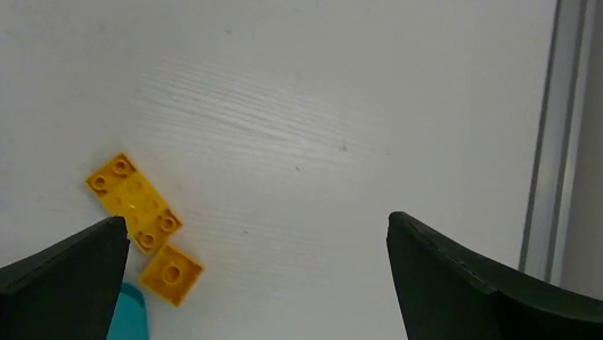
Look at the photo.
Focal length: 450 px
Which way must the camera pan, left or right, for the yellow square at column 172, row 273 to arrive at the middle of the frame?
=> Left
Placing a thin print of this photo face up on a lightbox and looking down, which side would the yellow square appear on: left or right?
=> Left
